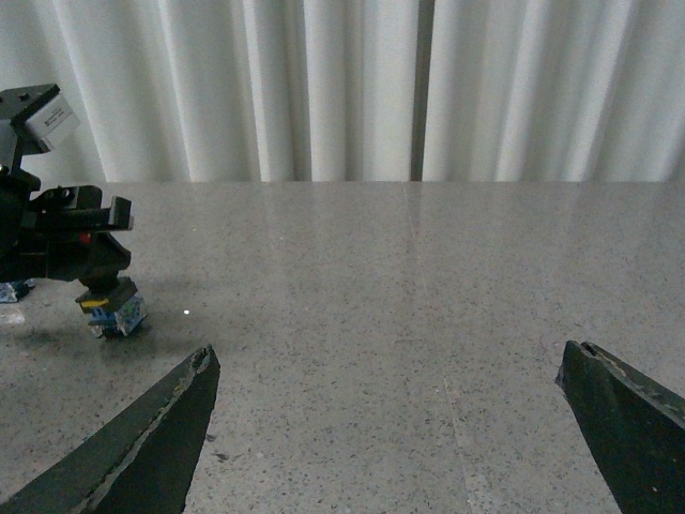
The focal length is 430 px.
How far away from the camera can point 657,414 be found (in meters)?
0.073

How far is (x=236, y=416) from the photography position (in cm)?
28.1

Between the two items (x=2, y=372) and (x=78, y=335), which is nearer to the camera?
(x=2, y=372)

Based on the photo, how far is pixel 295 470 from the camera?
0.812 feet

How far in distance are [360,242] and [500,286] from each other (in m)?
0.162

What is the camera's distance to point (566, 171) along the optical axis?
673 millimetres

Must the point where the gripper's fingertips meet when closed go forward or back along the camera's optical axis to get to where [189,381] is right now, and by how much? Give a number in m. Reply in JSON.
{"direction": "back", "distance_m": 0.017}

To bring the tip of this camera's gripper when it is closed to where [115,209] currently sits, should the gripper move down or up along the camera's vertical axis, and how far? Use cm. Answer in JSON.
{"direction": "up", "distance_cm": 5.6}

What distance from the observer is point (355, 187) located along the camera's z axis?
0.646 metres

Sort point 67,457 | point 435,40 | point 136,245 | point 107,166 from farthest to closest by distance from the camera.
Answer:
point 107,166 > point 435,40 > point 136,245 > point 67,457

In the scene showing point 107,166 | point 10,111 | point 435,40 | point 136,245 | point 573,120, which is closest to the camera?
point 10,111

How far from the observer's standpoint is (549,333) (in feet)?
1.145

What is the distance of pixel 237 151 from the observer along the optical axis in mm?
703

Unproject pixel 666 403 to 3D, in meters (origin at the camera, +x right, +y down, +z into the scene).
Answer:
(0.057, 0.025, 0.075)

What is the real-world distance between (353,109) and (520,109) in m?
0.245

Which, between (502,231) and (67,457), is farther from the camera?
(502,231)

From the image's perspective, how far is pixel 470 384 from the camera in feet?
0.992

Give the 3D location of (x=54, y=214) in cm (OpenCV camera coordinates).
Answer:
(-18.8, -3.1, 27.4)

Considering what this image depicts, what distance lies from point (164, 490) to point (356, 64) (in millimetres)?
635

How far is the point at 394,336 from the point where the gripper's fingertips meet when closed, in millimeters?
253

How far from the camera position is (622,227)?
521mm

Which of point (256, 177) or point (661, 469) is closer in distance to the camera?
point (661, 469)

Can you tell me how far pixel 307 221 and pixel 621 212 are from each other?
415 mm

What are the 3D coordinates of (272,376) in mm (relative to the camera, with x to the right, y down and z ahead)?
(-52, 84, 311)

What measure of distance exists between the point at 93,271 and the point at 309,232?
260mm

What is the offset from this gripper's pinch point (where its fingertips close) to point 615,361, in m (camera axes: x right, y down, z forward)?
(0.049, -0.002, -0.012)

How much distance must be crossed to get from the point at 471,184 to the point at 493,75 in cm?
15.8
